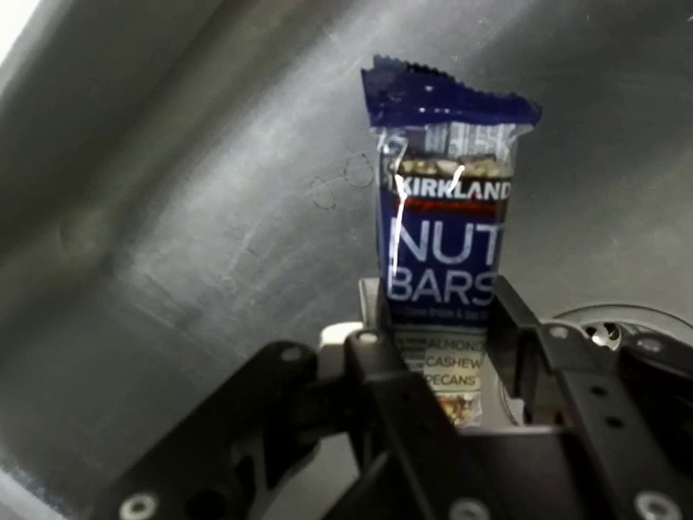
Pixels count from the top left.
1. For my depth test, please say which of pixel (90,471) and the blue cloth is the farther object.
There isn't a blue cloth in this view.
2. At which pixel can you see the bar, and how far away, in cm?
(448,238), 13.9 centimeters
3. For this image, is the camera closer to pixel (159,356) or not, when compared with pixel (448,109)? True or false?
false
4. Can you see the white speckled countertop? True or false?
false
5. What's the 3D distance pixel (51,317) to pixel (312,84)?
17.5 centimeters
